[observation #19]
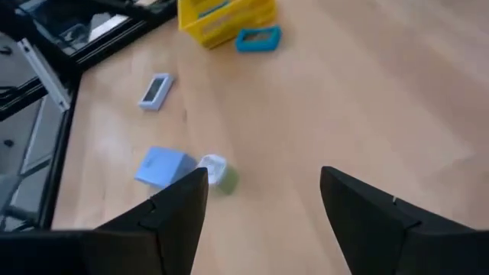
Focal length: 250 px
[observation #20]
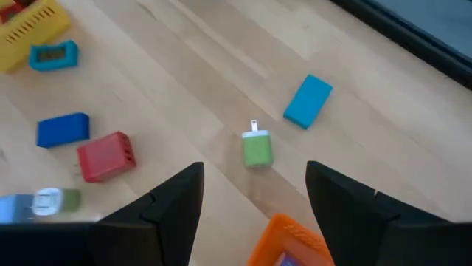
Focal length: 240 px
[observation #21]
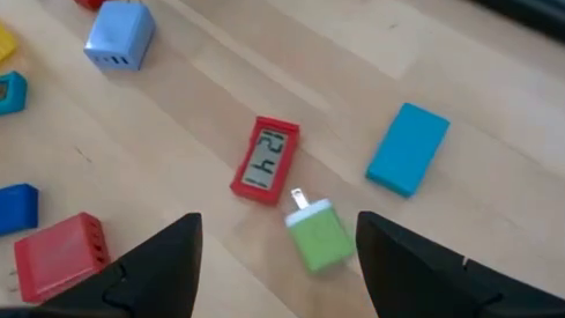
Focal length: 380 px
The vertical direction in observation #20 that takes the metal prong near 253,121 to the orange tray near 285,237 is down.
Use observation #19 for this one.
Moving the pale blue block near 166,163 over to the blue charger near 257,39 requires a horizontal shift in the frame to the right.
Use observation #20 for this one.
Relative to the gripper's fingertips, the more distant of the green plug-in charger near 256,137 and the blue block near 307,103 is the blue block.
